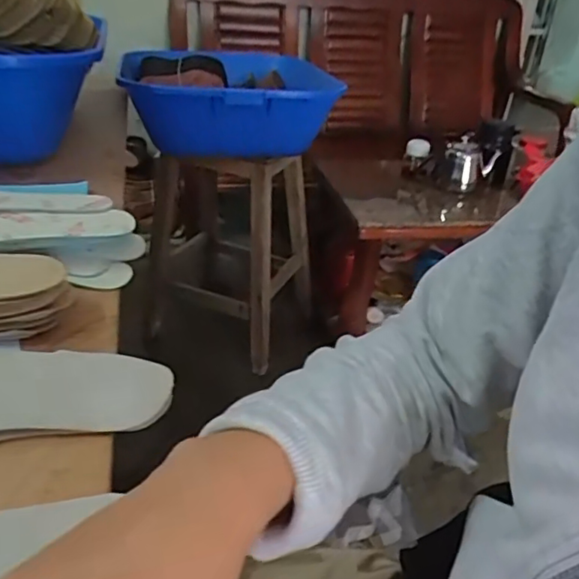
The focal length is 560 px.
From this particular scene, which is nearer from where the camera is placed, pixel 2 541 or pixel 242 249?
pixel 2 541

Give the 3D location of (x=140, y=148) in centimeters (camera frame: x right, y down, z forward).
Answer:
(-56.7, -53.8, 213.9)

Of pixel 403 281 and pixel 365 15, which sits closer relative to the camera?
pixel 403 281

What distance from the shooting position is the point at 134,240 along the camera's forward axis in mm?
581

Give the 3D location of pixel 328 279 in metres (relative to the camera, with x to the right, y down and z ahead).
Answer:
(0.107, -0.027, 1.524)

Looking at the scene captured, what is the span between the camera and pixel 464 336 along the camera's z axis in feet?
1.076

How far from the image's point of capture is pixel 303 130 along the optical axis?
4.014ft

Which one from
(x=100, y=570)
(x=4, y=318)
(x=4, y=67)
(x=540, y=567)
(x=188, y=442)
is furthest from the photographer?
(x=4, y=67)

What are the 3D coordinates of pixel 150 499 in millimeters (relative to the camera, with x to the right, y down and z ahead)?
(-56, 84, 225)

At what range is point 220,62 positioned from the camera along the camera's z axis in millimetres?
1474

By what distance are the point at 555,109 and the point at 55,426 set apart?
8.414 ft

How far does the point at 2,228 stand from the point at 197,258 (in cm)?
111.7

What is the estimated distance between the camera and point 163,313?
4.767ft

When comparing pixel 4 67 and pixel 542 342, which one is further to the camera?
pixel 4 67

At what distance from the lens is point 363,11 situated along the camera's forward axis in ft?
6.846

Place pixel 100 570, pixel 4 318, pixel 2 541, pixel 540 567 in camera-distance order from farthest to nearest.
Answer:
pixel 4 318, pixel 2 541, pixel 540 567, pixel 100 570

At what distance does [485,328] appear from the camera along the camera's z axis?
0.317 metres

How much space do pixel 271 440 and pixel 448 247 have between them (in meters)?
1.264

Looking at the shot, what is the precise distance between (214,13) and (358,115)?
64.3cm

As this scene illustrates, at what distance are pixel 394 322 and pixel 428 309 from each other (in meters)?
0.027

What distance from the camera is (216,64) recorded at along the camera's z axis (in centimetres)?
146.9

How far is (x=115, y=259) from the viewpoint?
22.74 inches

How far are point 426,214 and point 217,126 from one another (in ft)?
1.935
